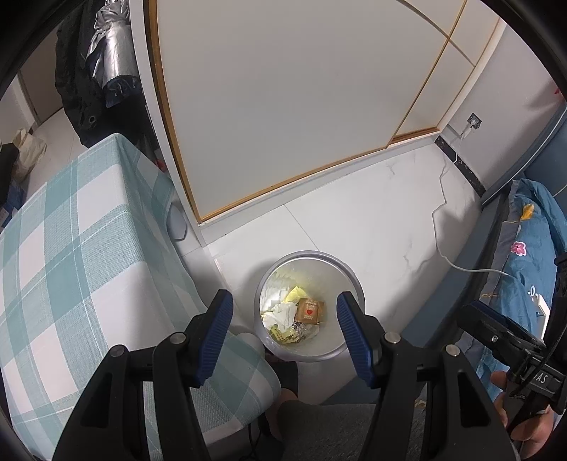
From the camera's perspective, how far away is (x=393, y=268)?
2.223 feet

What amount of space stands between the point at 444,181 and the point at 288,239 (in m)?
1.004

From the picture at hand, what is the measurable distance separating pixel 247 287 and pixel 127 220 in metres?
0.451

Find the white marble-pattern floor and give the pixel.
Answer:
(372,227)

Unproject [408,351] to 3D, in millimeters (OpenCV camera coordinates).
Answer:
(47, 41, 65)

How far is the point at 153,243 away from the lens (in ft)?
0.734

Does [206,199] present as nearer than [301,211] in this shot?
Yes

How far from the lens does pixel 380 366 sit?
64mm

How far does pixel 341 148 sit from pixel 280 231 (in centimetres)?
32.1

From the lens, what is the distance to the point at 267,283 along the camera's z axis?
0.386 metres

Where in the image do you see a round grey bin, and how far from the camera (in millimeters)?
[349,280], 401 millimeters

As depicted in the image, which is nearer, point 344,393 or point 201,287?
point 344,393

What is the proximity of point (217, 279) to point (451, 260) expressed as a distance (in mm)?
922

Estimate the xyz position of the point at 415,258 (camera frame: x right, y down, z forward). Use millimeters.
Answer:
(496, 61, 709)

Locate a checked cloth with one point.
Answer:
[71,255]

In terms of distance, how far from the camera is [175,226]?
52.5cm

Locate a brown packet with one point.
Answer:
(310, 311)

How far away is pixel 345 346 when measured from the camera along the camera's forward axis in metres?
0.341

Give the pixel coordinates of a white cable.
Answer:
(435, 227)

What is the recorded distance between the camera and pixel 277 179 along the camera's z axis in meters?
0.564

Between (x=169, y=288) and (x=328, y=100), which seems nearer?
(x=169, y=288)

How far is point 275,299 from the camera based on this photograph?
0.564 m
